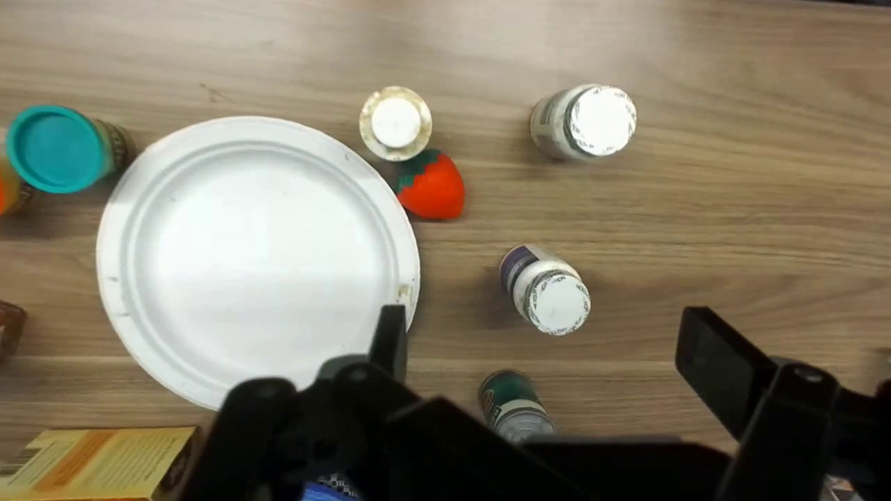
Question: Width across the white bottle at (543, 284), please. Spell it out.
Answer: forty-five millimetres

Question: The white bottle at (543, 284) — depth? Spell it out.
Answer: three hundred eleven millimetres

